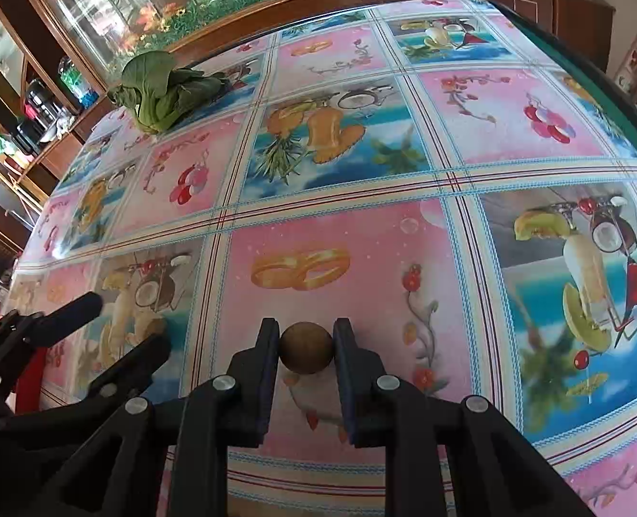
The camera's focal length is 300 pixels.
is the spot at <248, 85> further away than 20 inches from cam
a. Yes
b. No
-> b
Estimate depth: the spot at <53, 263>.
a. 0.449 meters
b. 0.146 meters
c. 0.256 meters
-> c
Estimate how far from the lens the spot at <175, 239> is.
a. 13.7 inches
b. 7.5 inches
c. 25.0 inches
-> b
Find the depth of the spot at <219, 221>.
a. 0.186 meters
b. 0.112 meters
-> a
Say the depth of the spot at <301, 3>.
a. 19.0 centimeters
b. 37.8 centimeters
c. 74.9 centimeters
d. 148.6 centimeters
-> c
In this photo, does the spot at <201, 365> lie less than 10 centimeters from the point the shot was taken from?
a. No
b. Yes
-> a
